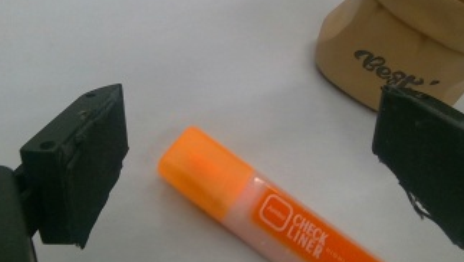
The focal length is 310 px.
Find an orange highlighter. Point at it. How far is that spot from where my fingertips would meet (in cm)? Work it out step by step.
Where the fingertips would meet: at (245, 102), depth ≈ 11.2 cm
Orange highlighter: at (219, 182), depth ≈ 13.0 cm
Ahead = object depth − fingertip depth = 13.0 − 11.2 = 1.8 cm
Right of the fingertips ≈ -0.9 cm
Down from the fingertips ≈ 3.4 cm
Total distance = √(ahead² + right² + down²) = √(1.8² + (-0.9)² + 3.4²) = 4.0 cm
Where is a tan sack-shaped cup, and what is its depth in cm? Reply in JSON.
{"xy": [418, 35], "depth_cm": 13.7}
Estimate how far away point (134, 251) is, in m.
0.13
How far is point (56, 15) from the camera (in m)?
0.20
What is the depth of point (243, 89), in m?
0.18
